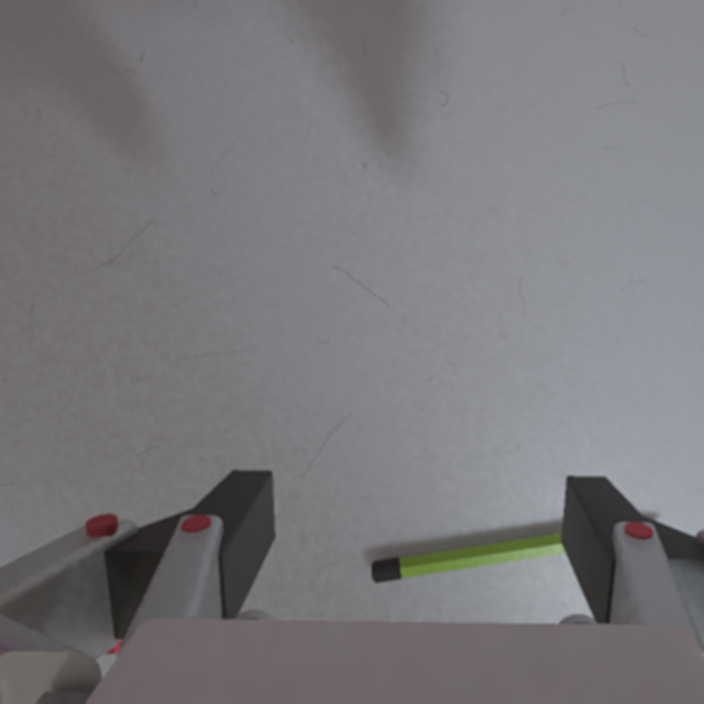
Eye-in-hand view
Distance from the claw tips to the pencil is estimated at 0.110 metres.
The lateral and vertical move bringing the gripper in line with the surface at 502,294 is 0.029 metres to the right and 0.033 metres up.
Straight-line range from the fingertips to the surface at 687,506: 0.149 metres.
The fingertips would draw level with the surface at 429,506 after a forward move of 0.093 metres.
